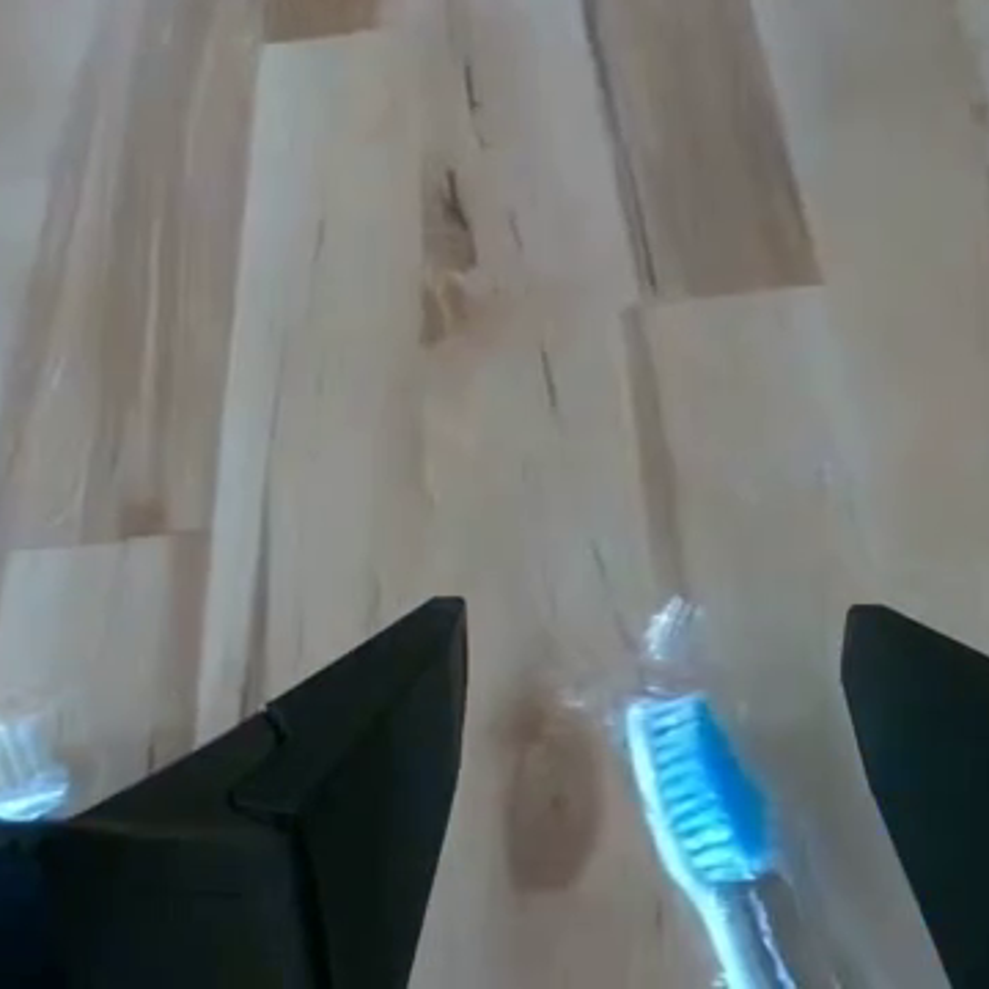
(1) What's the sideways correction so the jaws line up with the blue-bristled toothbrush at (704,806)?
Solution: Right by 0.010 metres
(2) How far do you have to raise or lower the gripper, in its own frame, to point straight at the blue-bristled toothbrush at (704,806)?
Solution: Down by 0.037 metres
